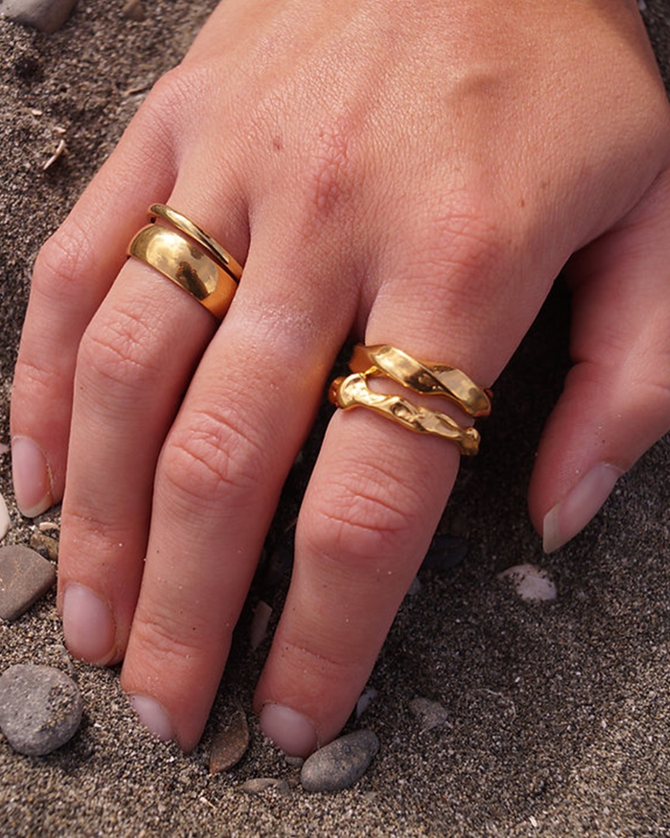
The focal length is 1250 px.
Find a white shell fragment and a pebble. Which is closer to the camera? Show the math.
White shell fragment: pixel (530, 582), depth ≈ 19.0 cm
Pebble: pixel (339, 761), depth ≈ 16.9 cm
Compare the depths: 16.9 < 19.0
Closer: pebble
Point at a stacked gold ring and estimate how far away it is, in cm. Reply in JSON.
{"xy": [417, 383], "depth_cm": 16.3}
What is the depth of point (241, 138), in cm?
17.9
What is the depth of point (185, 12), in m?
0.22
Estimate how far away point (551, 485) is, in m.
0.18
